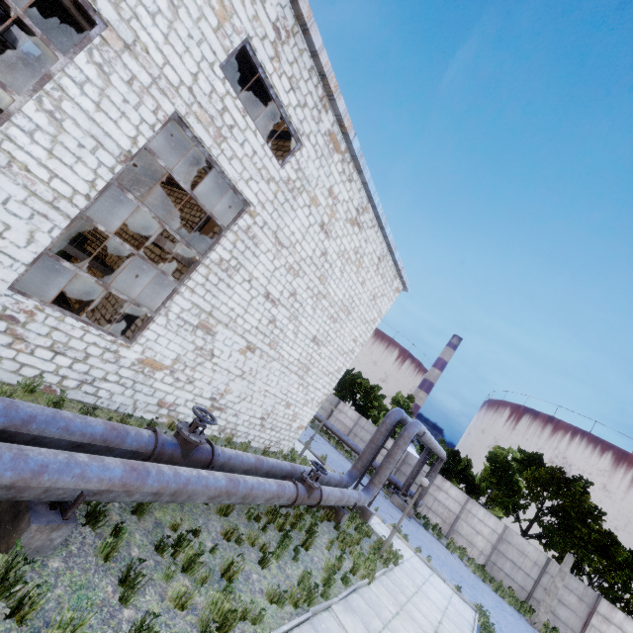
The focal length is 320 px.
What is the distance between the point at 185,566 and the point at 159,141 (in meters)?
20.8

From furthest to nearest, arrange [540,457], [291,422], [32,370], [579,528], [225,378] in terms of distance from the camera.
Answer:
[540,457] > [579,528] > [291,422] > [225,378] > [32,370]

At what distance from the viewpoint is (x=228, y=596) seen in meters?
5.21

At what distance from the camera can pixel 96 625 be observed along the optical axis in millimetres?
3930

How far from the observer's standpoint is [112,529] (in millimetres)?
4973

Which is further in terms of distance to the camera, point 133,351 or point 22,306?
point 133,351

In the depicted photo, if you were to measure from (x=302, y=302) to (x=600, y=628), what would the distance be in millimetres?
28751

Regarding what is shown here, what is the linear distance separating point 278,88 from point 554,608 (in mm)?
33511

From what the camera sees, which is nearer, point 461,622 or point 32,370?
point 32,370

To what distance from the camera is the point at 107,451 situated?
5.38 m

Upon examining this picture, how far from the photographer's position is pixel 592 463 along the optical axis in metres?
69.0

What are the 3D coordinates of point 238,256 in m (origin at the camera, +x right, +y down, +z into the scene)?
(-2.37, -1.83, 9.67)

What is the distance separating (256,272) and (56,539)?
7.71m

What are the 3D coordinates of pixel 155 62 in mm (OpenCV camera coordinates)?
(-3299, -5207, 6496)

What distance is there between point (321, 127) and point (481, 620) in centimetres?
1948

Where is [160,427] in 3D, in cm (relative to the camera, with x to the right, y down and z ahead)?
(-481, 344, 977)

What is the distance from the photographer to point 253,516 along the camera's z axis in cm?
830

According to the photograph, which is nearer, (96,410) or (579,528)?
(96,410)

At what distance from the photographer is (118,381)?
28.2 feet

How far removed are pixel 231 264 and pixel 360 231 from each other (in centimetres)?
608

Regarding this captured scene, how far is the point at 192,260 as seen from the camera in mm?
10016

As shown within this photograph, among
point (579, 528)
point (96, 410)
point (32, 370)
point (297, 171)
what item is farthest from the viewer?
point (579, 528)

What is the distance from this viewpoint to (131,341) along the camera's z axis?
855 cm
